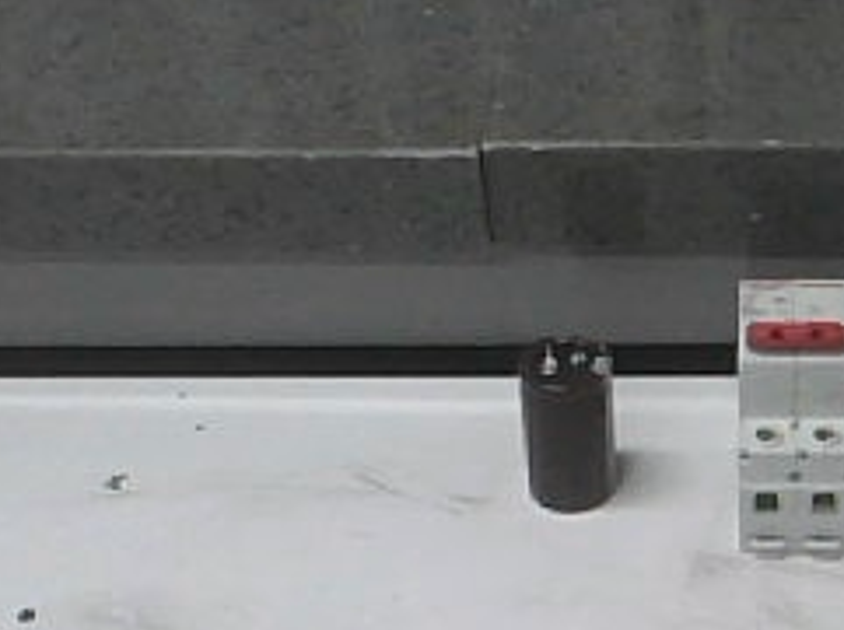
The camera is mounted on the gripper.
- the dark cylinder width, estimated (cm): 2.8
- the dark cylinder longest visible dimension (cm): 5.8
